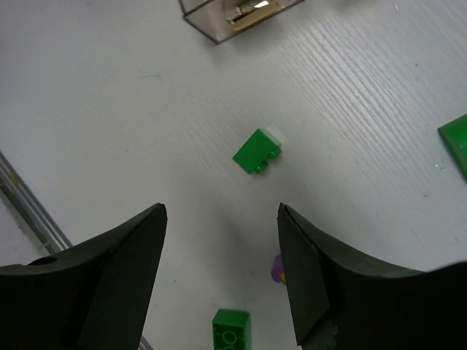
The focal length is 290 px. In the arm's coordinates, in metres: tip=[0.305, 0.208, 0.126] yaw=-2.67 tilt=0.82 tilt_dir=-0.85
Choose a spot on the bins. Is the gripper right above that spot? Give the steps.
Bins: pixel (208, 30)
Going straight down, the gripper lands at: (258, 186)
Error right in the picture ≈ -0.032 m
Error up in the picture ≈ 0.121 m
Picture right, in the arm's axes = (cos(yaw), sin(yaw)) = (cos(-2.67), sin(-2.67)) = (-0.891, -0.454)
Picture up, in the arm's axes = (-sin(yaw), cos(yaw)) = (0.454, -0.891)
Move = error right × picture right + error up × picture up = -0.032 × (-0.891, -0.454) + 0.121 × (0.454, -0.891) = (0.083, -0.093) m
Target = tip + move = (0.305, 0.208) + (0.083, -0.093) = (0.388, 0.115) m
Distance to move = √(0.083² + (-0.093)²) = 0.125 m
Lined up (within 0.02 m)? 0.125 ≥ 0.02, so no
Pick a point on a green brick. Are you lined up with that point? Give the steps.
Green brick: pixel (257, 152)
Going straight down, the gripper lands at: (258, 186)
Error right in the picture ≈ 0.004 m
Error up in the picture ≈ 0.030 m
Picture right, in the arm's axes = (cos(yaw), sin(yaw)) = (cos(-2.67), sin(-2.67)) = (-0.891, -0.454)
Picture up, in the arm's axes = (-sin(yaw), cos(yaw)) = (0.454, -0.891)
Move = error right × picture right + error up × picture up = 0.004 × (-0.891, -0.454) + 0.030 × (0.454, -0.891) = (0.010, -0.029) m
Target = tip + move = (0.305, 0.208) + (0.010, -0.029) = (0.315, 0.179) m
Distance to move = √(0.010² + (-0.029)²) = 0.031 m
Lined up (within 0.02 m)? 0.031 ≥ 0.02, so no
